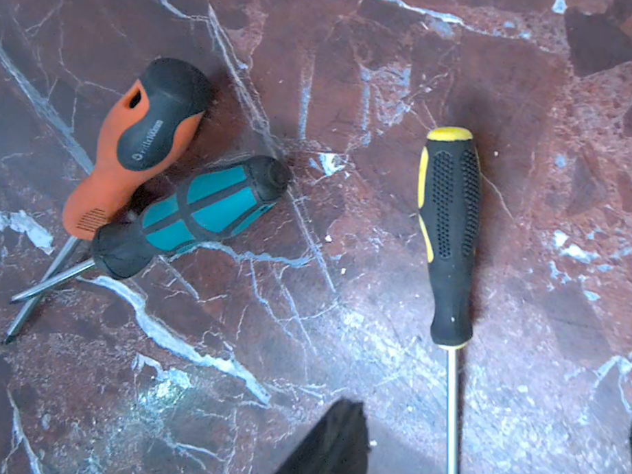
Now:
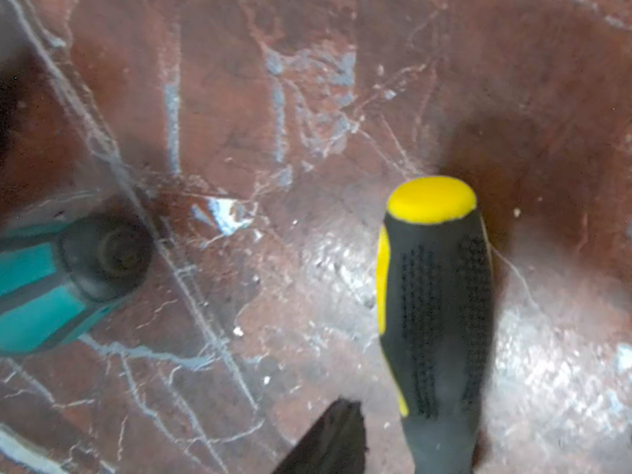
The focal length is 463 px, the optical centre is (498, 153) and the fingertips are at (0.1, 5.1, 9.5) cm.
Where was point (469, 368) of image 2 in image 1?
[467, 225]
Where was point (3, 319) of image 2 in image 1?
[213, 207]
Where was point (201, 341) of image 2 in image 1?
[304, 246]
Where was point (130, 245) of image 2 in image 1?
[280, 171]
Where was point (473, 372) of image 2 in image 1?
[470, 231]
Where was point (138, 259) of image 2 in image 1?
[283, 181]
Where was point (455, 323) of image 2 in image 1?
[460, 195]
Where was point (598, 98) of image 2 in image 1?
[537, 88]
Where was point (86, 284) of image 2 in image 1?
[259, 188]
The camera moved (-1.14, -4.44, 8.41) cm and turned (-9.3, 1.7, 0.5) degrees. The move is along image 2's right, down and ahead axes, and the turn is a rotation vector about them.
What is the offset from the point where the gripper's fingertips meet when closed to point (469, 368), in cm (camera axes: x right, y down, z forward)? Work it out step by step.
Match in image 1: (467, 225)
Lens distortion: small
Without the rotation = (467, 225) rotated by (9.3, -1.7, -0.5) degrees = (454, 150)
Shift in y = 150 - 368 = -218 px
Pixels from centre = 150 - 153 = -3 px
Depth = (focal length × move down - pixels from centre × move ahead) / shift = (463 × (-4.44) - (-3) × 8.41) / (-218) = (-2055.72 - (-25.23)) / (-218) = -2030.49 / (-218) = 9.3 cm
Right of the camera ≈ -0.6 cm
Down from the camera ≈ 4.0 cm
From the fingertips = (right, down, depth) - fingertips = (-0.6, 4.0, 9.3) - (0.1, 5.1, 9.5) = (-0.7, -1.1, -0.2) cm
Between the fingers? maybe
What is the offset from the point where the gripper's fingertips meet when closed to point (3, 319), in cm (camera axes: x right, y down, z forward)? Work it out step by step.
Match in image 1: (213, 207)
Lens distortion: small
Without the rotation = (213, 207) rotated by (9.3, -1.7, -0.5) degrees = (196, 134)
Shift in x = 196 - 3 = 193 px
Pixels from centre = 196 - 498 = -302 px
Depth = (focal length × move right - pixels from centre × move ahead) / shift = (463 × (-1.14) - (-302) × 8.41) / 193 = (-527.82 - (-2539.82)) / 193 = 2012 / 193 = 10.4 cm
Right of the camera ≈ -11.2 cm
Down from the camera ≈ 3.5 cm
From the fingertips = (right, down, depth) - fingertips = (-11.2, 3.5, 10.4) - (0.1, 5.1, 9.5) = (-11.3, -1.6, 0.9) cm
Between the fingers? no
